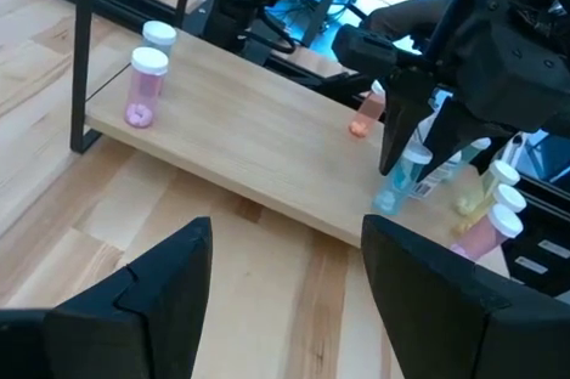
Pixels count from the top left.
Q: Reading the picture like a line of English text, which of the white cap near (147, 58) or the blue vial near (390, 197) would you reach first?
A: The white cap
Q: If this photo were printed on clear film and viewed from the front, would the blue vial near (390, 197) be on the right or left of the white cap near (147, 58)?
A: Right
